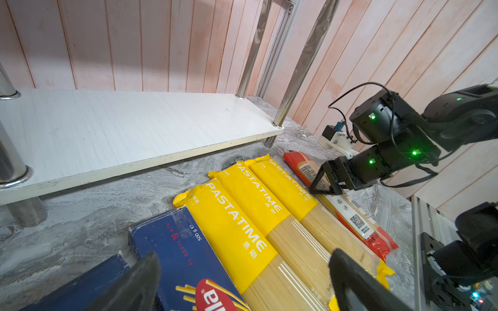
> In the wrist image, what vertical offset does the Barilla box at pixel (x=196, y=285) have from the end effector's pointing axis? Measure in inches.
down 3.6 inches
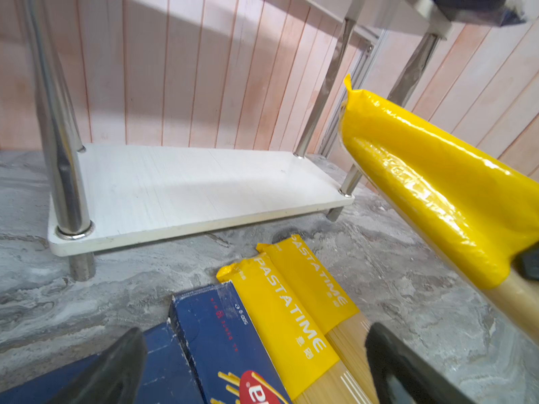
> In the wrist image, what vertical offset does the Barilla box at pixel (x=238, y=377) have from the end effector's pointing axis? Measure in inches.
down 4.5 inches
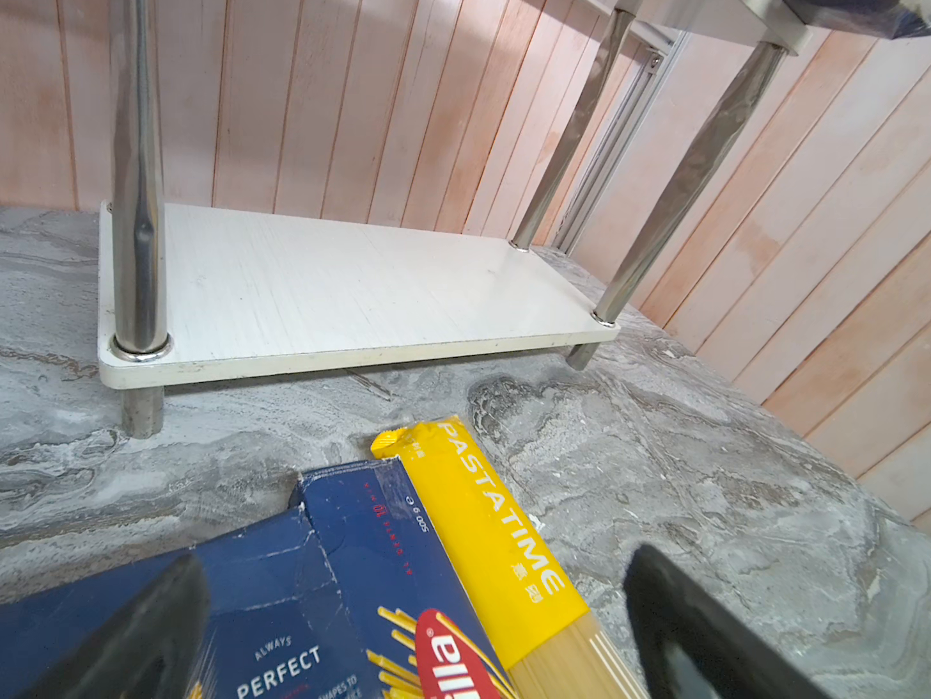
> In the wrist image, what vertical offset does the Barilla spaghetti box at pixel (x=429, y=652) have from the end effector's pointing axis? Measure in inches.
down 4.8 inches
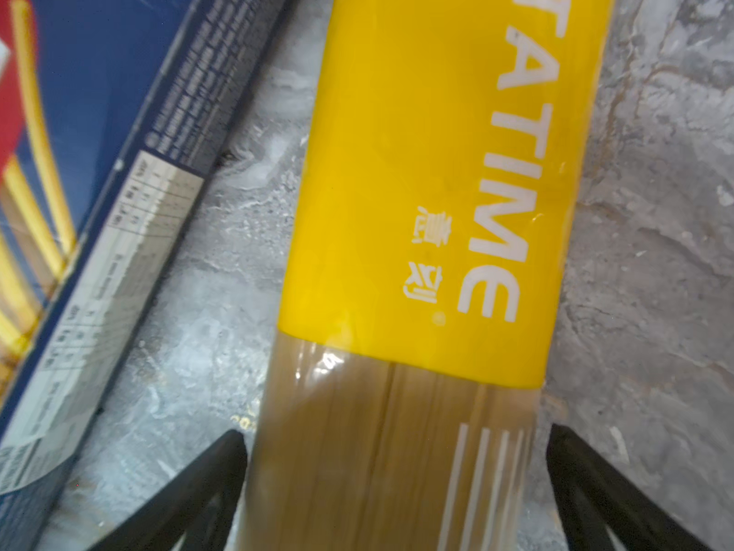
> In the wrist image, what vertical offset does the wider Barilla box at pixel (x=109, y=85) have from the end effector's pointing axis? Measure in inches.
up 3.6 inches
